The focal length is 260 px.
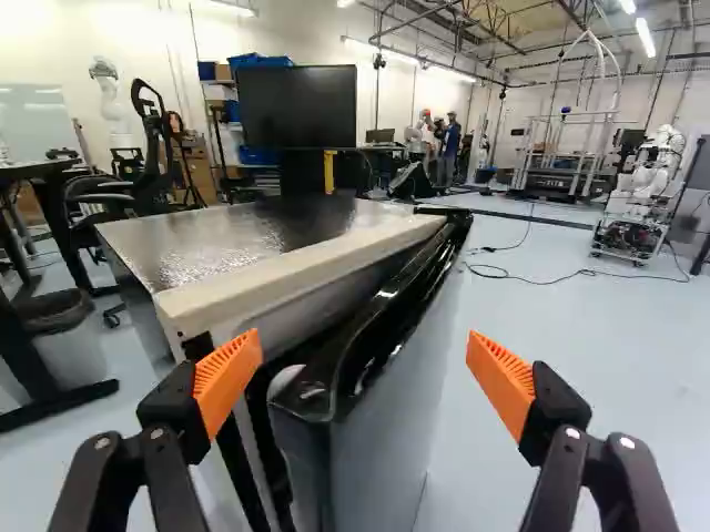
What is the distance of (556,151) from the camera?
533.9 cm

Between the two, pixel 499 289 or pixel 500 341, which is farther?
pixel 499 289

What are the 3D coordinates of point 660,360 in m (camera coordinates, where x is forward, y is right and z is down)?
(1.327, 1.533, 0.440)

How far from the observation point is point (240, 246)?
1.018ft

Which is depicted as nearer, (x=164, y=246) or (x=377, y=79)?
(x=164, y=246)

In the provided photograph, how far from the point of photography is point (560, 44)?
5.702 m

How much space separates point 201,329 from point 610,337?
2.028m

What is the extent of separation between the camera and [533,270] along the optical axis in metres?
2.315

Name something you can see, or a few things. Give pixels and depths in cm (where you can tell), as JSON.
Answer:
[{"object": "door", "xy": [383, 344]}, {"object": "bin", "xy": [68, 333], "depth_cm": 96.3}]

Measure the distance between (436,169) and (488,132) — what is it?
8.630 ft

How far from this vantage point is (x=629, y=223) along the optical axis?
2359 millimetres

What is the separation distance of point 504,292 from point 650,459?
2.089 meters

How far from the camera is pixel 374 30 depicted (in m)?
5.325

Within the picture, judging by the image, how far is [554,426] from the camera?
109mm

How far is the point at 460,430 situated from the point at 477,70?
346.20 inches

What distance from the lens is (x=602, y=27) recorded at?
502.7cm

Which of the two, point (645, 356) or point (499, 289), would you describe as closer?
point (645, 356)

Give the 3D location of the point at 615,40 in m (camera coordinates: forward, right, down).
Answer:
(5.043, 5.038, -4.751)
